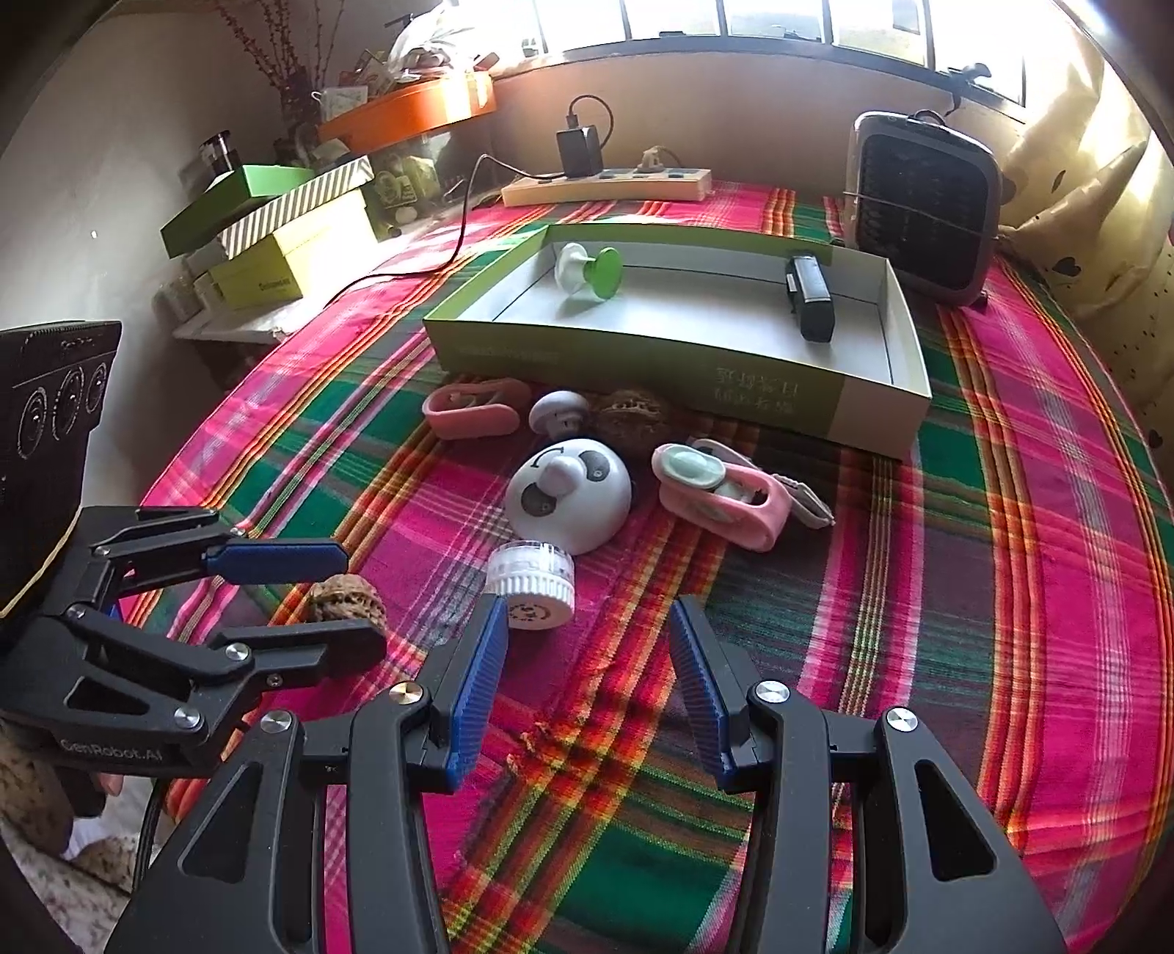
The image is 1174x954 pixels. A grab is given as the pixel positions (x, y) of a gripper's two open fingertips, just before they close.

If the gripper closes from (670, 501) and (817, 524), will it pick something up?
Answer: No

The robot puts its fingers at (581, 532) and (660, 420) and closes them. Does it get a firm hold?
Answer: No

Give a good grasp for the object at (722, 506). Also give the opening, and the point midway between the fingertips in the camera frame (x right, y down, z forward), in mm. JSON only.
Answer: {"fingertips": [[726, 447], [735, 601]], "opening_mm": 65, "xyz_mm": [51, 8, 150]}

